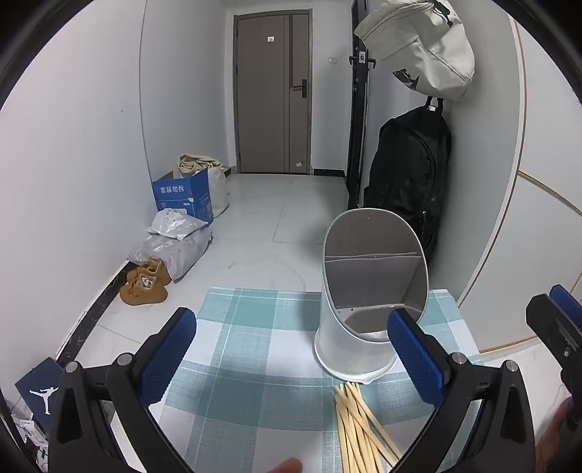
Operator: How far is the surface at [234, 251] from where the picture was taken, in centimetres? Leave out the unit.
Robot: 121.3
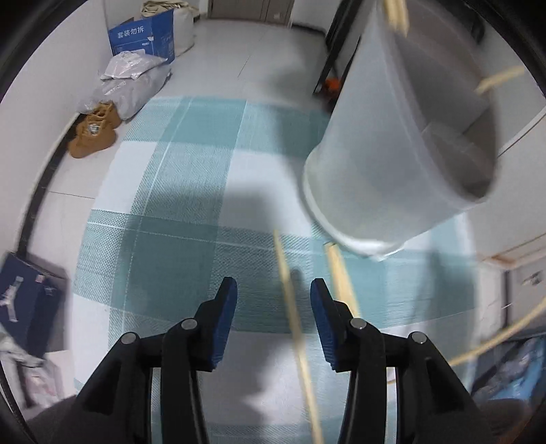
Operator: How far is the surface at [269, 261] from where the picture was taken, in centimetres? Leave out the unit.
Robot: 13.4
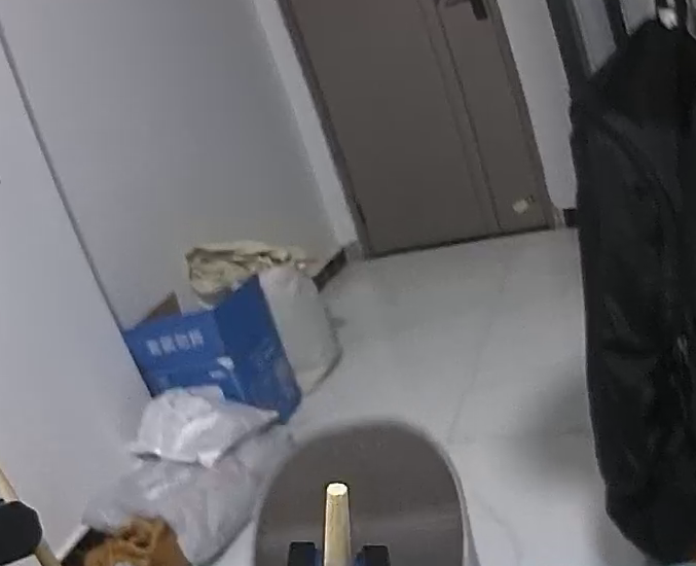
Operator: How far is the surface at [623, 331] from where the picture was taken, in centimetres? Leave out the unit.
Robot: 44.9
